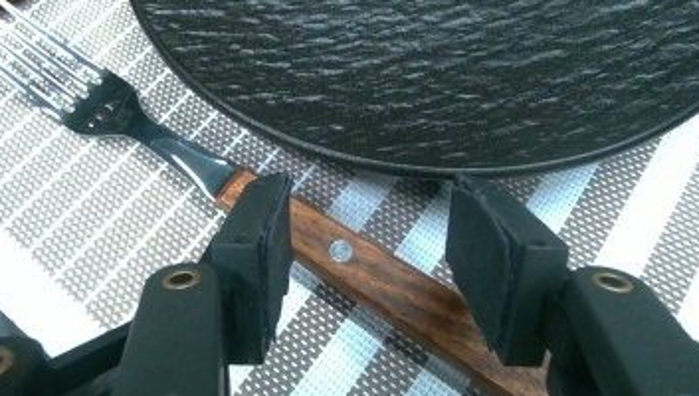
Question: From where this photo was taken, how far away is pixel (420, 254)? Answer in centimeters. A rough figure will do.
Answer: 12

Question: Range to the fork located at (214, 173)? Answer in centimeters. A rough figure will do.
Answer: 13

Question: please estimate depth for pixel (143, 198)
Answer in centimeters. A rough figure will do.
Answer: 13

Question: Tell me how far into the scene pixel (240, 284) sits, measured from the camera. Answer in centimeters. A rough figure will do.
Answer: 7

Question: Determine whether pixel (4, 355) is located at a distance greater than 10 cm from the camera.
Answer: nope

